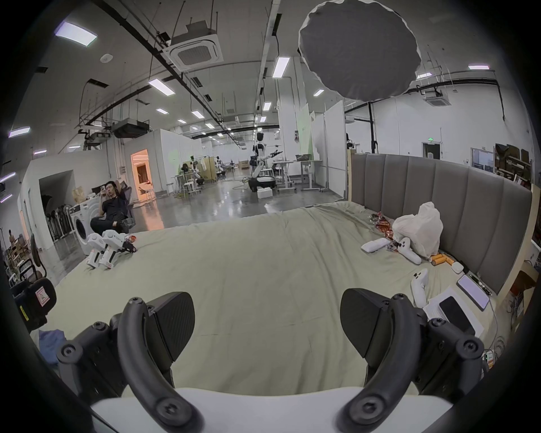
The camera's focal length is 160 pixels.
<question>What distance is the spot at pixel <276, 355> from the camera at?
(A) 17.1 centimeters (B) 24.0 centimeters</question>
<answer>B</answer>
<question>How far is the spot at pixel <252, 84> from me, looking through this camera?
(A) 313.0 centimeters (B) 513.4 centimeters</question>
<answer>B</answer>
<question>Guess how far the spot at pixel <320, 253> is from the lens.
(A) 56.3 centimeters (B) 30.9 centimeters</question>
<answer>A</answer>
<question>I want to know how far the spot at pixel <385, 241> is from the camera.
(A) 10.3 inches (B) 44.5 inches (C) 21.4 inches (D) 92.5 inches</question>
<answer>C</answer>
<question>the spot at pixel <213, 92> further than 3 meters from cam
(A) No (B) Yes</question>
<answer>B</answer>
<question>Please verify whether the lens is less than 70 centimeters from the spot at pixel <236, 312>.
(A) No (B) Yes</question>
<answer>B</answer>
